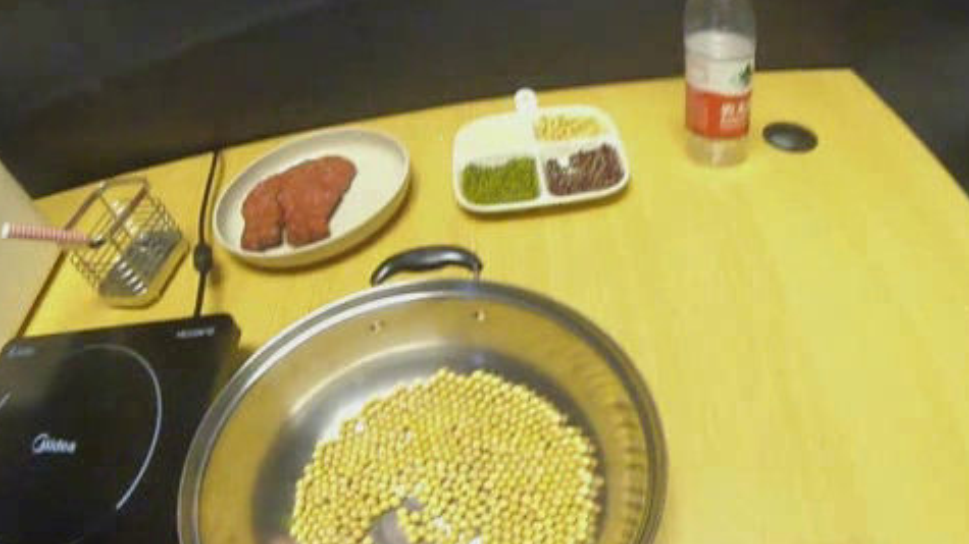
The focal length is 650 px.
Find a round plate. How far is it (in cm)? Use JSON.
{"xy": [370, 149], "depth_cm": 65.3}
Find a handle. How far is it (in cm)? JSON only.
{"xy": [433, 255], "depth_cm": 50.8}
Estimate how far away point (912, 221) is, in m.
0.439
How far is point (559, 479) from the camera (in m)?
0.351
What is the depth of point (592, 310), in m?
0.474
